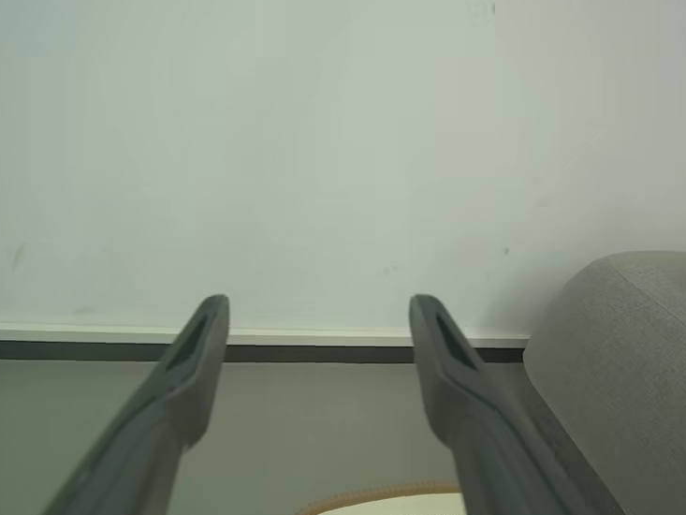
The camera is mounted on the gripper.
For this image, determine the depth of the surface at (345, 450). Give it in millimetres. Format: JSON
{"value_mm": 655}
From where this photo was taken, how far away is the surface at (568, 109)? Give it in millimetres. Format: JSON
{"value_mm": 676}
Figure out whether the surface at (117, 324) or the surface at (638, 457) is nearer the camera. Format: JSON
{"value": "surface at (638, 457)"}
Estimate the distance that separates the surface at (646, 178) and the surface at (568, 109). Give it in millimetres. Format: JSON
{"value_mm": 208}
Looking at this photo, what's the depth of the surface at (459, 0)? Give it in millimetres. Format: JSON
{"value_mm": 581}
